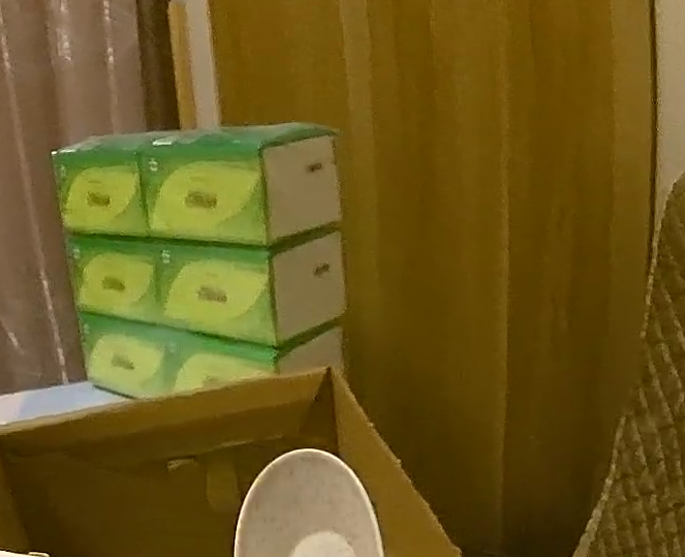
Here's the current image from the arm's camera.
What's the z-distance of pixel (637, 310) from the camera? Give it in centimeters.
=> ~91.4 cm
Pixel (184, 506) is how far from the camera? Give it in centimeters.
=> ~45.0 cm
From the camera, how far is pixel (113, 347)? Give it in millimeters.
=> ~716 mm
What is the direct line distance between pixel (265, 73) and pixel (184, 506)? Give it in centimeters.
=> ~44.5 cm
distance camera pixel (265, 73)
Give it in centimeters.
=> ~73.7 cm
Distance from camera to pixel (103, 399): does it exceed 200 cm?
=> no
